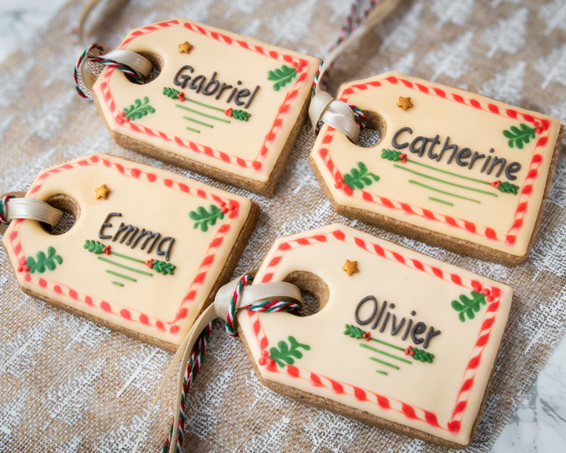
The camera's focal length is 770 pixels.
Across, is the green fern icing sprig at (287, 352) bigger than 0.9 in?
A) Yes
B) No
B
What's the overall length of the green icing line at (443, 182)?
A) 1.6 in
B) 2.6 in
A
Camera distance of the green icing line at (443, 182)?
A) 5.0 in
B) 11.9 in
C) 7.7 in
D) 3.2 in
B
